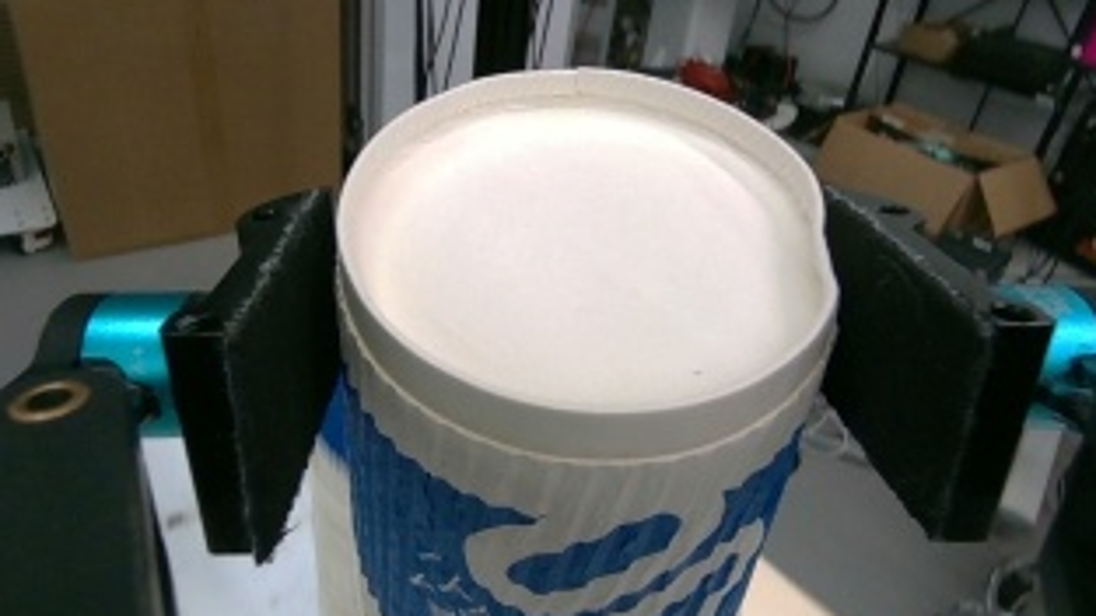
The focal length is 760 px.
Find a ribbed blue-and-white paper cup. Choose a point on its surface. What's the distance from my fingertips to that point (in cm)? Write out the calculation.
Where the fingertips would meet: at (571, 326), depth ≈ 11.2 cm
Ribbed blue-and-white paper cup: at (586, 288), depth ≈ 8.9 cm
Ahead = object depth − fingertip depth = 8.9 − 11.2 = -2.3 cm
Right of the fingertips ≈ 0.0 cm
Down from the fingertips ≈ -0.6 cm
Total distance = √(ahead² + right² + down²) = √((-2.3)² + 0.0² + (-0.6)²) = 2.4 cm
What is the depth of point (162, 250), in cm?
203.3
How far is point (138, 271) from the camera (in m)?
1.94
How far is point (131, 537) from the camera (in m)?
0.05
